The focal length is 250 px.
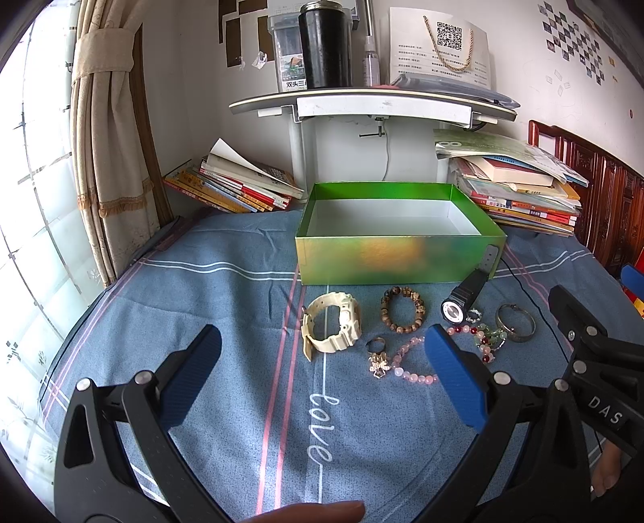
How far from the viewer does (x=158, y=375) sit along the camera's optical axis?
63 millimetres

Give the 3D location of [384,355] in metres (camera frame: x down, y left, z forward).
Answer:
(0.093, -0.059, 0.211)

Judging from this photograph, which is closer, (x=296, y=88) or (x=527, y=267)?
(x=527, y=267)

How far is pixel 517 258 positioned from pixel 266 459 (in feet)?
1.47

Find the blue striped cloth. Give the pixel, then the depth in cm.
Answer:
(226,290), 30.8 cm

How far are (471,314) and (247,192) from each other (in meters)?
0.46

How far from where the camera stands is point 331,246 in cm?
28.2

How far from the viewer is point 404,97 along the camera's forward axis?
0.860ft

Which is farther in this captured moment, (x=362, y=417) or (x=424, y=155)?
(x=424, y=155)

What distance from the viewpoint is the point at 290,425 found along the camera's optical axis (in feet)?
0.55

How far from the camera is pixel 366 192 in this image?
442 millimetres

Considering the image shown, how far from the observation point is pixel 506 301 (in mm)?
255

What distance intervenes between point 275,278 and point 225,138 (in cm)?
45.5

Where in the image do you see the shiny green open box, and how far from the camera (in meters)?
[387, 262], 0.288 meters

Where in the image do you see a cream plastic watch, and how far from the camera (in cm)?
(330,324), 26.4 cm

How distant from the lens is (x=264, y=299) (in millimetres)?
304

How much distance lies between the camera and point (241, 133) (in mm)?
562

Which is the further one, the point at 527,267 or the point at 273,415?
the point at 527,267

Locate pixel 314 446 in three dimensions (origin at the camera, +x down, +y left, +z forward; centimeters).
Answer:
(15.1, 0.5, 15.2)

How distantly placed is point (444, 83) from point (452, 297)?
12.74 inches
